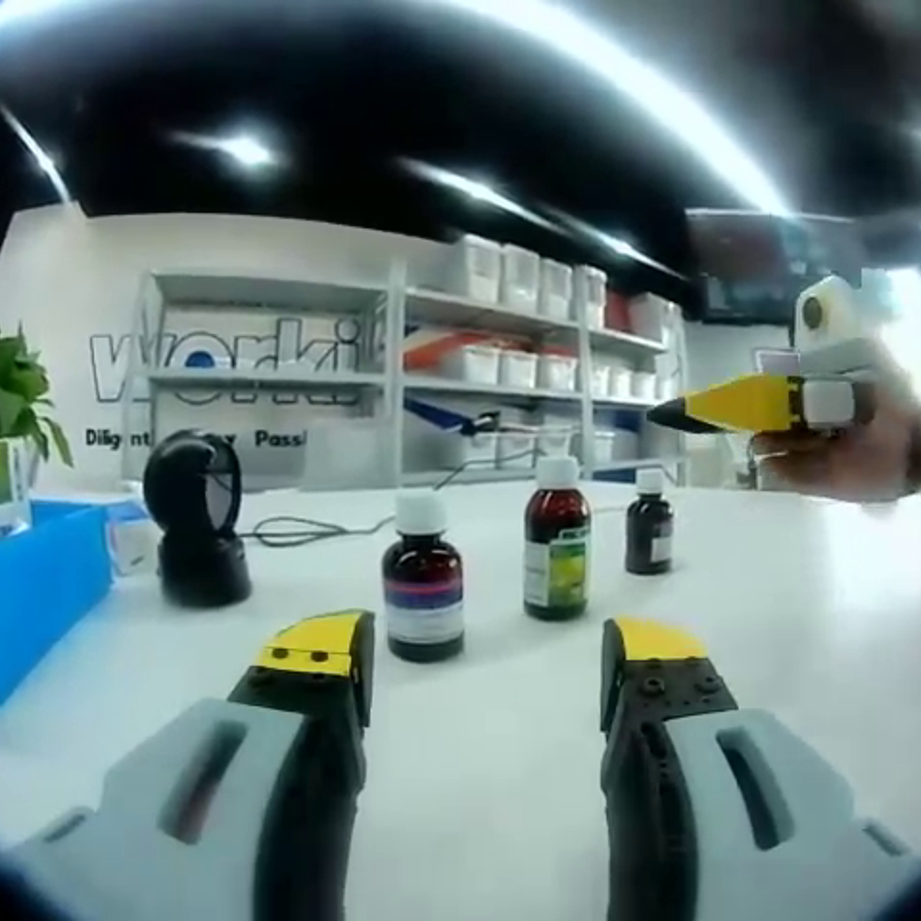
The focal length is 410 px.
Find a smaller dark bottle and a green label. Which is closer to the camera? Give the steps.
Smaller dark bottle: at (649, 522), depth ~ 35.5 cm
Green label: at (553, 553), depth ~ 27.3 cm
Comparison: 27.3 < 35.5
Closer: green label
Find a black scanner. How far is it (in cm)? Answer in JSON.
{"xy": [196, 519], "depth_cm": 25.9}
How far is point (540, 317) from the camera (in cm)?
259.6
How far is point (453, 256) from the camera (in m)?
2.57
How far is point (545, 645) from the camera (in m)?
0.24
